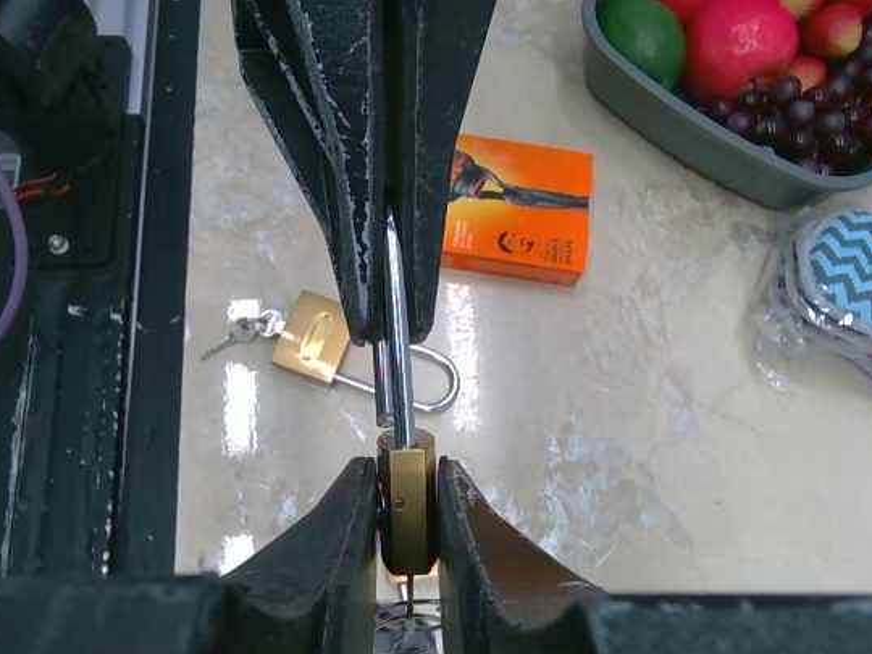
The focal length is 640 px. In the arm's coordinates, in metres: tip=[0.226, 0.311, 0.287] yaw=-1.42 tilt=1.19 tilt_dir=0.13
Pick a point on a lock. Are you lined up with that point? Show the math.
Lock: at (314, 341)
Spot straight below the gripper: (408, 472)
Offset right in the image: about -0.053 m
Offset up in the image: about 0.138 m
Image right, in the arm's axes = (cos(yaw), sin(yaw)) = (cos(-1.42), sin(-1.42)) = (0.150, -0.989)
Image up, in the arm's axes = (-sin(yaw), cos(yaw)) = (0.989, 0.150)
Move = offset right * image right + offset up * image up = -0.053 * (0.150, -0.989) + 0.138 * (0.989, 0.150) = (0.129, 0.073) m
New position = tip + move = (0.226, 0.311) + (0.129, 0.073) = (0.355, 0.384) m
Distance to move = sqrt(0.129^2 + 0.073^2) = 0.148 m
Lined up (within 0.02 m)? 0.148 >= 0.02, so no
